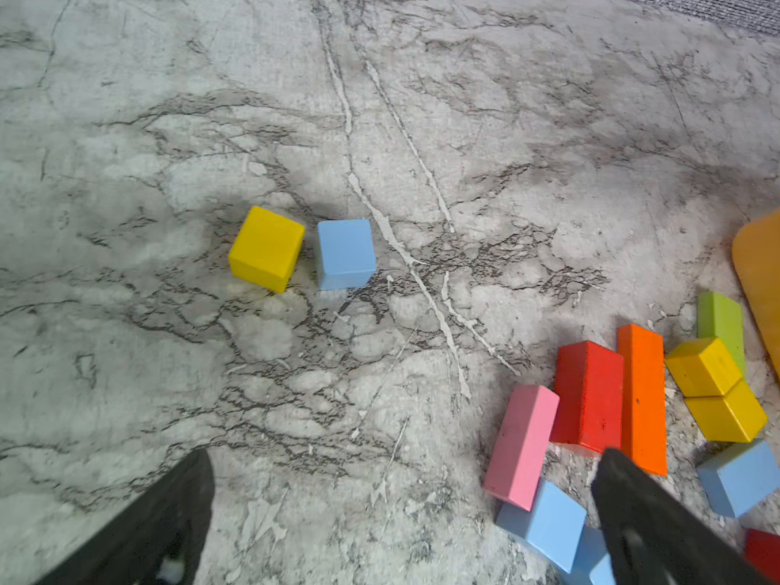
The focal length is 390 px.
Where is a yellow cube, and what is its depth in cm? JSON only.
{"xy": [264, 251], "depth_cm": 19.5}
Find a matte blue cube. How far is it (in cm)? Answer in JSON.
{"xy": [548, 527], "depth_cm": 19.3}
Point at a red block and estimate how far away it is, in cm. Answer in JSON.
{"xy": [590, 367], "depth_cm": 23.3}
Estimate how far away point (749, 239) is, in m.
0.335
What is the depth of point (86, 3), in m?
0.237
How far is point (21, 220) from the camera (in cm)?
19.0
